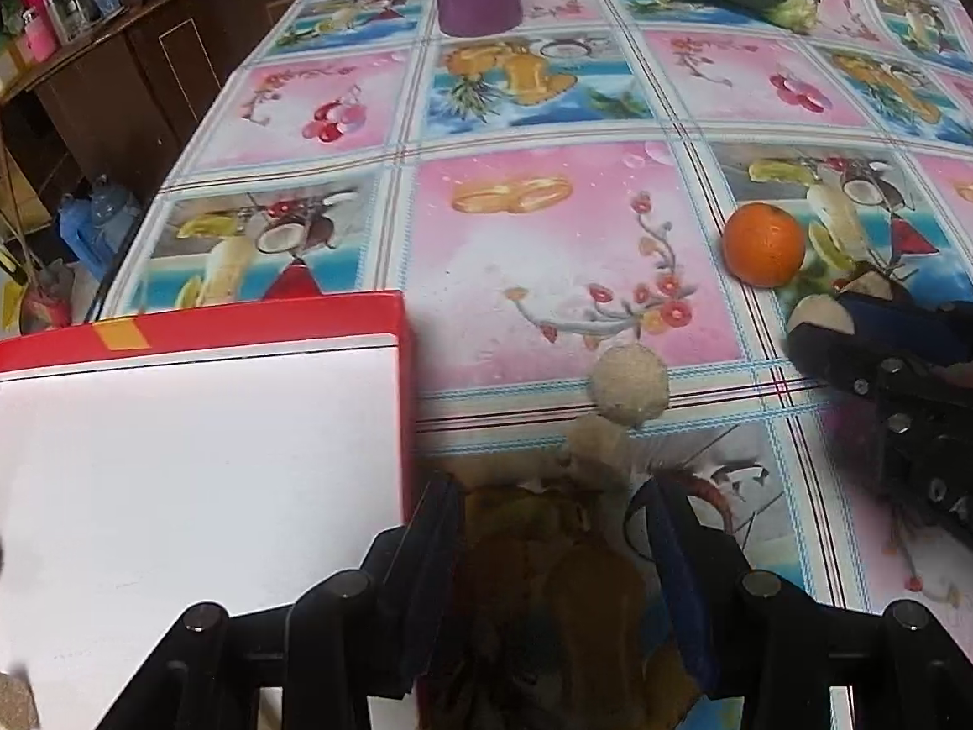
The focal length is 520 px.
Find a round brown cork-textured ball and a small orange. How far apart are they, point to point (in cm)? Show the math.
Round brown cork-textured ball: at (628, 379), depth ≈ 15.6 cm
Small orange: at (763, 243), depth ≈ 17.6 cm
Offset across the image ≈ 7.2 cm
Depth offset = 17.6 - 15.6 = 2.0 cm
Distance = √(offset across the image² + depth offset²) = √(7.2² + 2.0²) = 7.5 cm
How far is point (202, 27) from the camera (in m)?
0.887
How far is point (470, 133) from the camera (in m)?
0.252
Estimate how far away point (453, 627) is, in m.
0.133
